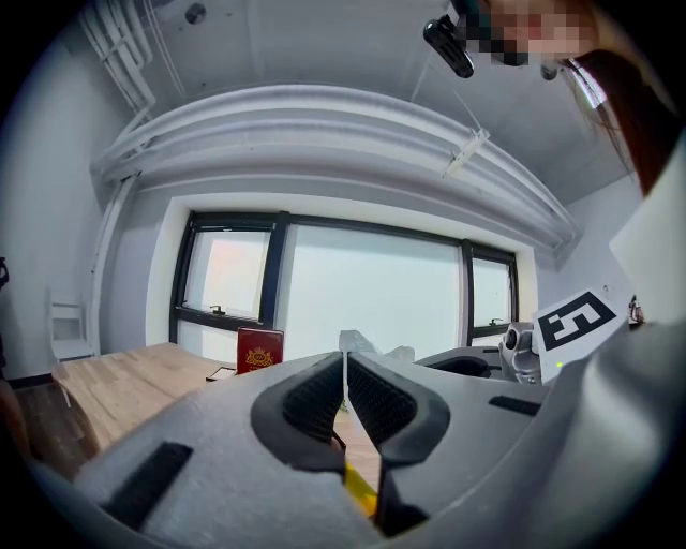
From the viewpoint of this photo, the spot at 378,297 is 1224 mm away.
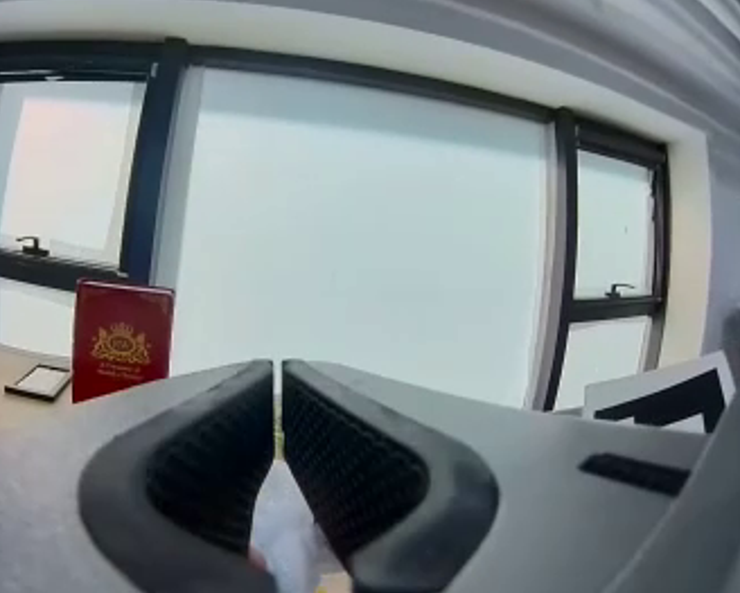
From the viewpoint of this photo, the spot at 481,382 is 1498 mm away.
